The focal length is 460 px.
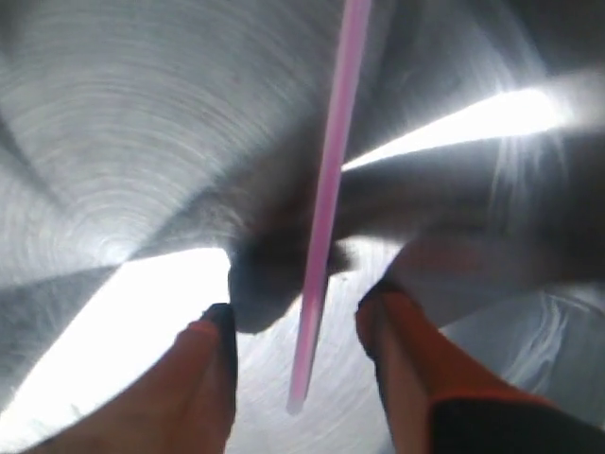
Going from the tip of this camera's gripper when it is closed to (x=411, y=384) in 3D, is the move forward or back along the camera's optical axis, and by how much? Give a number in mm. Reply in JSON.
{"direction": "back", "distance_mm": 35}

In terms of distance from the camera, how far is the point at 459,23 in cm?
9.3

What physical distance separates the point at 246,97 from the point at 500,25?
54 mm

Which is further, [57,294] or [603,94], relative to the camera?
[57,294]

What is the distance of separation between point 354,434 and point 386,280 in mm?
53

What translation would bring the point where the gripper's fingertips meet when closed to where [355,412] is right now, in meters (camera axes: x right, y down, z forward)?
(0.014, 0.025, 0.015)

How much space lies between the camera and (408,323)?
9.8 cm

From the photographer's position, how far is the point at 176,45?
0.342 ft

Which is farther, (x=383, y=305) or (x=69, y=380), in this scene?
(x=69, y=380)

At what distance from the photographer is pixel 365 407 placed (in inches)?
5.26

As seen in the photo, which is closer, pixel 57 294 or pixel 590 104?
pixel 590 104

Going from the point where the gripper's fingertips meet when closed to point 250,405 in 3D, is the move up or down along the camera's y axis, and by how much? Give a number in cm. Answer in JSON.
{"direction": "down", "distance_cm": 2.5}

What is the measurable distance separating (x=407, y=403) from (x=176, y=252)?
66 millimetres

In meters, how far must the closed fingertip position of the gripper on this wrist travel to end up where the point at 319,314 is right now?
0.007

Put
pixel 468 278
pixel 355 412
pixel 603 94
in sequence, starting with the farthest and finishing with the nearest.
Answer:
pixel 355 412, pixel 468 278, pixel 603 94

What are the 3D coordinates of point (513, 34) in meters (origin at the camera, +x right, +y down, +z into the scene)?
(0.041, -0.033, 0.091)

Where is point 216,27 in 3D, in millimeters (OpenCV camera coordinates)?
(-18, -39, 101)

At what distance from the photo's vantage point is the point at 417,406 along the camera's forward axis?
8.2 centimetres

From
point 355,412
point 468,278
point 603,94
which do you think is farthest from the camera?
point 355,412

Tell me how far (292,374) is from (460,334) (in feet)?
0.15

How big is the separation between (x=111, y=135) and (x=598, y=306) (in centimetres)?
12.4

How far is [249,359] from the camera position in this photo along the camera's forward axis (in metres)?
0.13

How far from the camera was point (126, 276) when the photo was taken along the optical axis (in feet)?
0.41

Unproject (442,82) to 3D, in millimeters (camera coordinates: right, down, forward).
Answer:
(30, -26, 99)

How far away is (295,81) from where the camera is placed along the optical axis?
10.3 cm

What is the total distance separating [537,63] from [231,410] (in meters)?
0.10

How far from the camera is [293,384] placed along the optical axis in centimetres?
13.2
